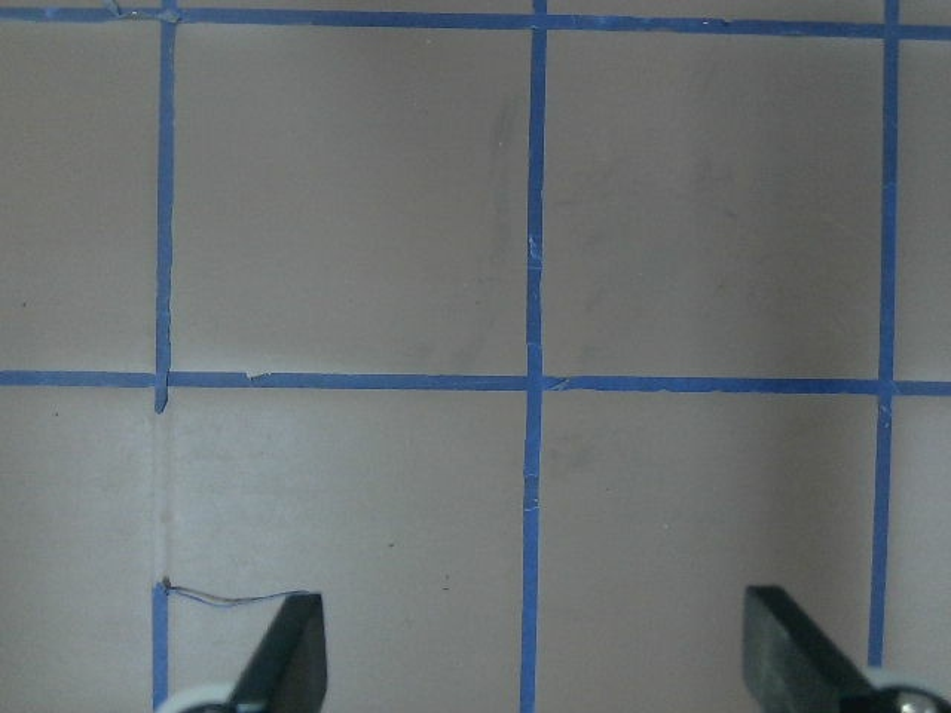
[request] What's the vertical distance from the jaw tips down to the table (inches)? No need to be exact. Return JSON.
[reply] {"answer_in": 12}
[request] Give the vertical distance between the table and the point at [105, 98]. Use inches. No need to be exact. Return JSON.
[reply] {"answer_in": 0}
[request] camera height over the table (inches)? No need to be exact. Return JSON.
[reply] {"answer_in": 18}
